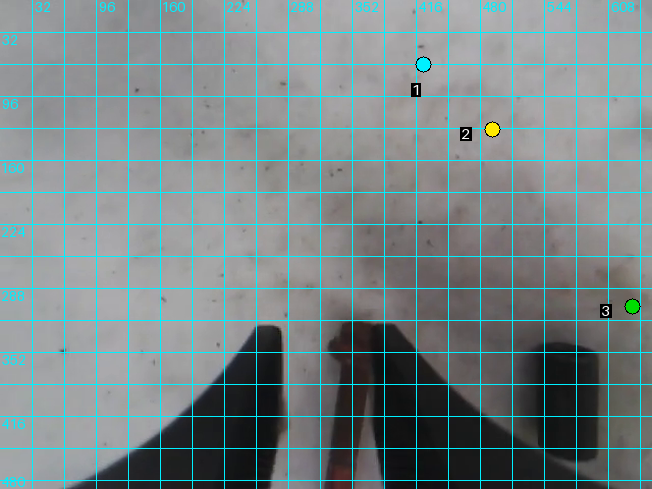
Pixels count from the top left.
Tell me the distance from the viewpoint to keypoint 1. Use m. ~0.168 meters
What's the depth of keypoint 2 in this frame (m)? ~0.169 meters
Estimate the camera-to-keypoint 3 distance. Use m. ~0.172 meters
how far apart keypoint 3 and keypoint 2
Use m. ~0.077 meters
